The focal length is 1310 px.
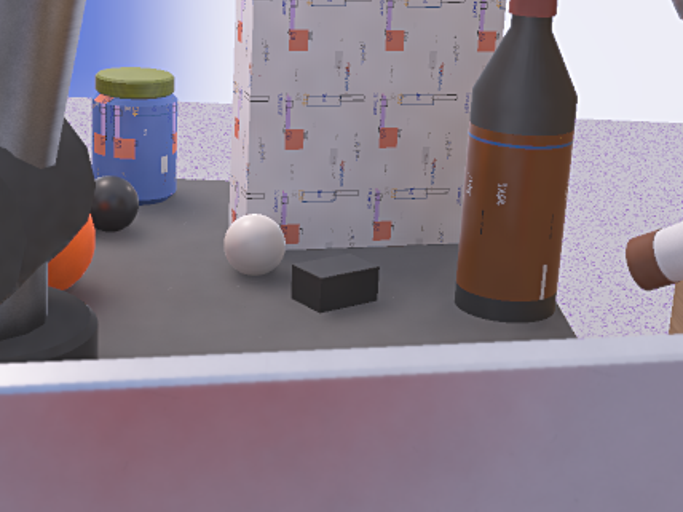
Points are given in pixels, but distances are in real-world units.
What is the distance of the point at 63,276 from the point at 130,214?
0.512 feet

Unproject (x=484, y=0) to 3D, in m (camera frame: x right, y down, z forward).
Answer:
(0.104, -0.186, 0.954)

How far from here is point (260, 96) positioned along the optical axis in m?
0.928

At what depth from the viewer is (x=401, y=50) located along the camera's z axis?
0.947 meters

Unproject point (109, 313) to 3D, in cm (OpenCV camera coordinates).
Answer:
(-14.7, 3.6, 83.0)

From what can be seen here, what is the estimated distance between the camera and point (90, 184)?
2.403 feet

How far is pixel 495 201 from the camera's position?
83.3 cm

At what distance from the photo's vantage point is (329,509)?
0.260 meters

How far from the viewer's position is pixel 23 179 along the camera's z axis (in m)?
0.650

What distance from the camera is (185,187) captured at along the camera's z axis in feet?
3.685

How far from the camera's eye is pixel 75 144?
72.5cm
